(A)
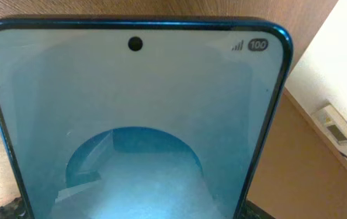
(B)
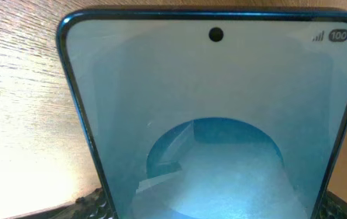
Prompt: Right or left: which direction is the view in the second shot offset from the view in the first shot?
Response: left

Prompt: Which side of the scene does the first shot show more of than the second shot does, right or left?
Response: right

